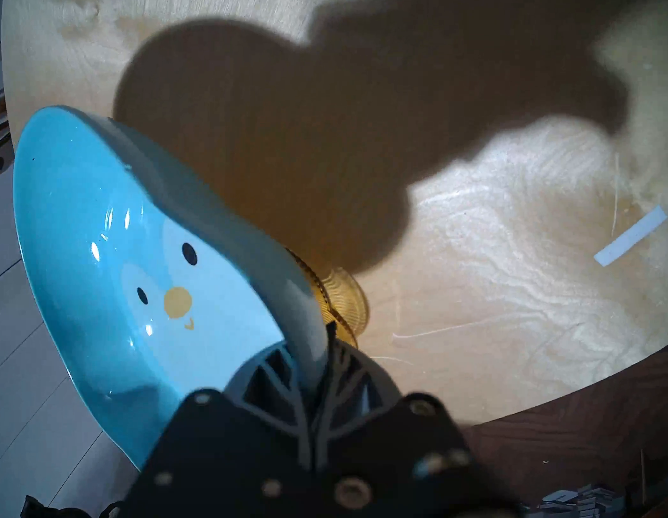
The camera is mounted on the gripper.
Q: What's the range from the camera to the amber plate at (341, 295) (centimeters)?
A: about 23.9 cm
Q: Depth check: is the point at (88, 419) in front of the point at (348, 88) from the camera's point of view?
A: no
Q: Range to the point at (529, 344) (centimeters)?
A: about 21.2 cm
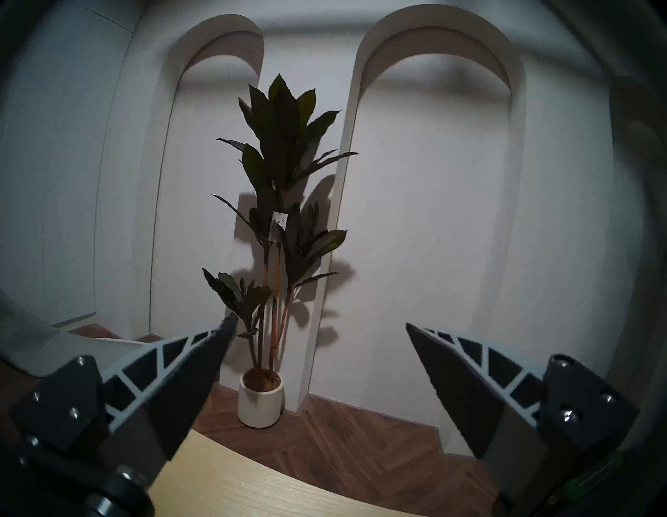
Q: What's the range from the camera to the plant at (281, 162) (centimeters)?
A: about 94.4 cm
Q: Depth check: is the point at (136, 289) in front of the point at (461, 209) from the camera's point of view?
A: no
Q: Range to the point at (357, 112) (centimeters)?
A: about 129.7 cm
